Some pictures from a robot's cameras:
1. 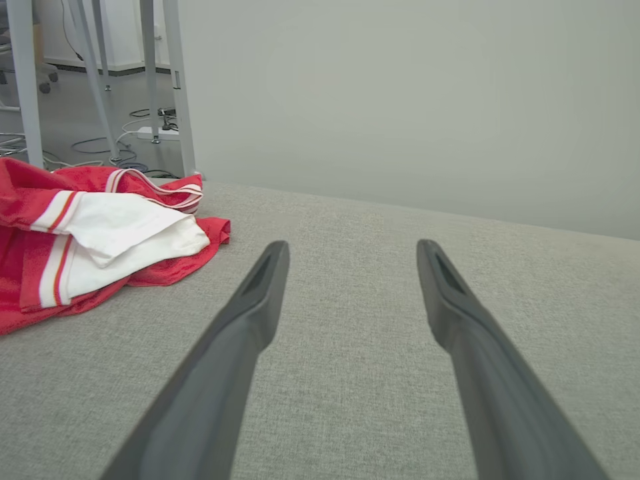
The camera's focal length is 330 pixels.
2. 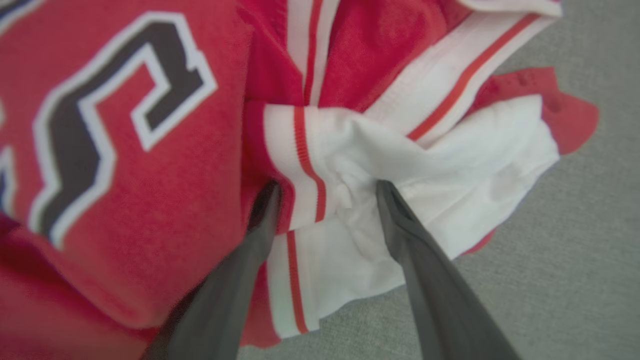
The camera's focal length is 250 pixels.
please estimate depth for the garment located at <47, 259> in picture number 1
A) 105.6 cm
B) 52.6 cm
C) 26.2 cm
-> C
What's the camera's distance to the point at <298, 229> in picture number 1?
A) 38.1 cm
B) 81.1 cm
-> A
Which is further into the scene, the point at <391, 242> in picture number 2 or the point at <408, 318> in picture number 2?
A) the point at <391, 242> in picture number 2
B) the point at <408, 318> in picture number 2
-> B
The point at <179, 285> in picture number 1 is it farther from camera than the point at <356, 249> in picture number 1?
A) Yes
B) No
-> B
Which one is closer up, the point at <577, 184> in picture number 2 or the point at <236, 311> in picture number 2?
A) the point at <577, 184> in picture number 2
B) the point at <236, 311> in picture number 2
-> B
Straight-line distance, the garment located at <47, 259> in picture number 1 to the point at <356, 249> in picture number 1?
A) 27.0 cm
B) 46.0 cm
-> A
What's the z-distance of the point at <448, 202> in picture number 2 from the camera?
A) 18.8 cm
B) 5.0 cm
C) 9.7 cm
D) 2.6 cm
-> C
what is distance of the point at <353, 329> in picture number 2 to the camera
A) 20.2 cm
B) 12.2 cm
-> B
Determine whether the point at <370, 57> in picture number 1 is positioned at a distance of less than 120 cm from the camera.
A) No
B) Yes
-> B
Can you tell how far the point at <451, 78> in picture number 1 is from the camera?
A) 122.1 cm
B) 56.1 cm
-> B
